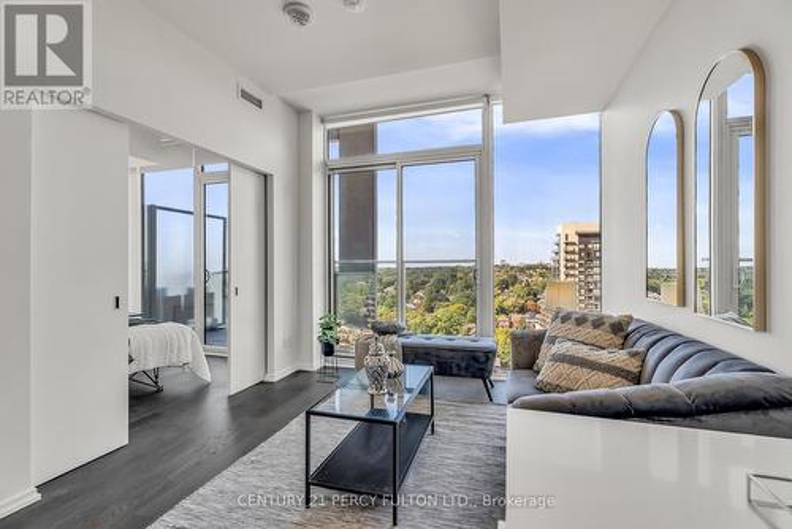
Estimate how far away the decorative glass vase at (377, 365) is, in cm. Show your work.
Edge pixels: (376, 335), (376, 395)
Physical size ~ 35.9 cm
Size in pixels = 395 - 335 = 60 px
Focal length ~ 370 px
Depth = focal length * physical size / size in pixels = 370 * 35.9 / 60 = 221.4 cm
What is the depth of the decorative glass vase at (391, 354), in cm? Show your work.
Edge pixels: (389, 335), (397, 377)
Physical size ~ 29.4 cm
Size in pixels = sqrt((397 - 389)**2 + (377 - 335)**2) = 43 px
Depth = focal length * physical size / size in pixels = 370 * 29.4 / 43 = 253.0 cm
